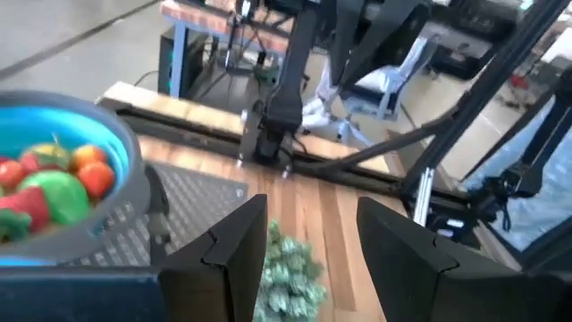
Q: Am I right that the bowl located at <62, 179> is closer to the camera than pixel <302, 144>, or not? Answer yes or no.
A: Yes
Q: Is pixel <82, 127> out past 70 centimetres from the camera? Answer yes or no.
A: No
